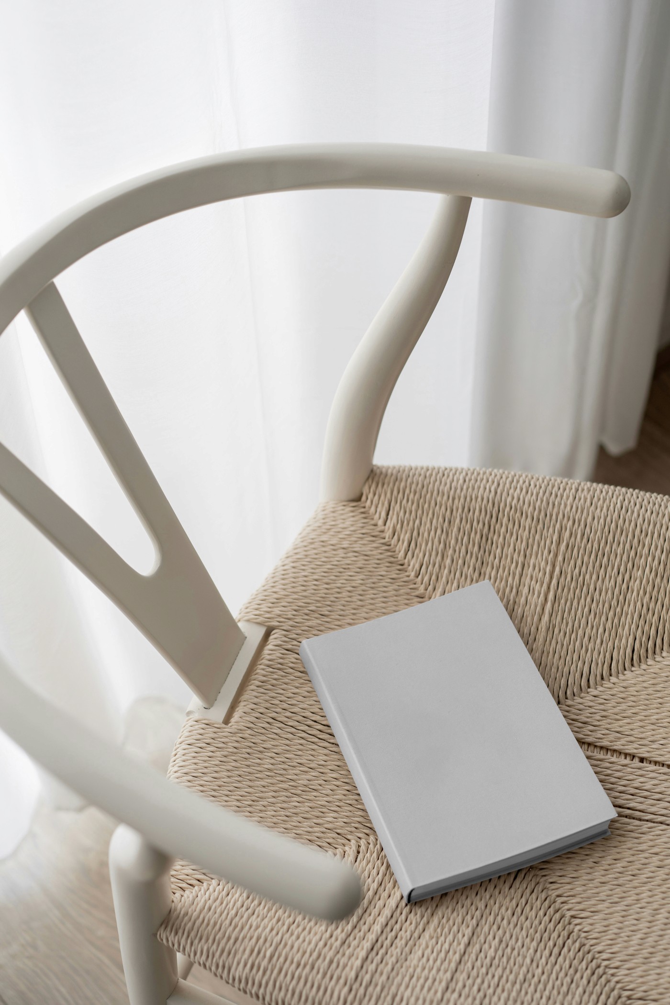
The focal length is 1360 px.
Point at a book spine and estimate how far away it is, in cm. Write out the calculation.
Location: (356, 771)
Opposite edges: (302, 644), (408, 900)
Apparent span = sqrt((408 - 302)^2 + (900 - 644)^2) = 277 px
Physical span ≈ 20.5 cm
Depth = focal length * physical span / apparent span = 1360 * 20.5 / 277 = 100.6 cm
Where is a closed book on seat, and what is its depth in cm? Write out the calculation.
Location: (454, 742)
Opposite edges: (372, 621), (535, 859)
Apparent span = sqrt((535 - 372)^2 + (859 - 621)^2) = 288 px
Physical span ≈ 21.7 cm
Depth = focal length * physical span / apparent span = 1360 * 21.7 / 288 = 102.5 cm
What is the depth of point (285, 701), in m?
1.05
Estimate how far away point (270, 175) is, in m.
1.02
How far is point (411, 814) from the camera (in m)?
0.98
